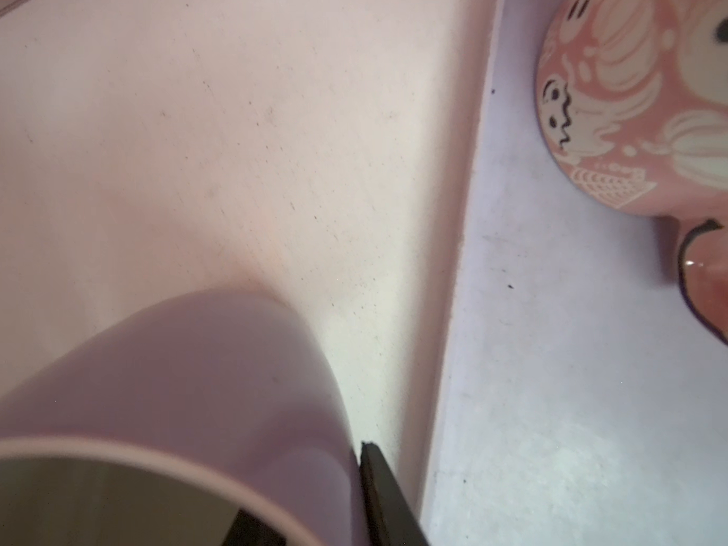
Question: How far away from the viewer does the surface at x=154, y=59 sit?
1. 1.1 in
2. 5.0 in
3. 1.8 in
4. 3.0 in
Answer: 2

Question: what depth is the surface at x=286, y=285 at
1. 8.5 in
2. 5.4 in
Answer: 2

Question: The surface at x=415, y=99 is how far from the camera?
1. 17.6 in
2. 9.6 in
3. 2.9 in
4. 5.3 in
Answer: 4

